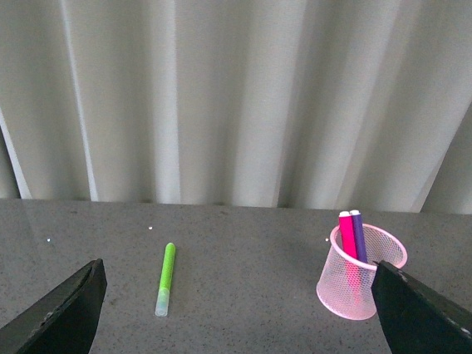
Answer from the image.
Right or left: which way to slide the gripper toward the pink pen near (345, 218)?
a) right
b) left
a

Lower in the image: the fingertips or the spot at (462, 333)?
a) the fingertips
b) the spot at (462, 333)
b

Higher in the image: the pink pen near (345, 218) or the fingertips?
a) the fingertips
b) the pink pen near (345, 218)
b

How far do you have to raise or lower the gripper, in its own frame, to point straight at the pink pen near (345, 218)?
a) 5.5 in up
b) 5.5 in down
b

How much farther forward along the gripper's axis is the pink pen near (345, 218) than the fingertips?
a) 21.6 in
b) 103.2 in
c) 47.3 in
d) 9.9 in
d

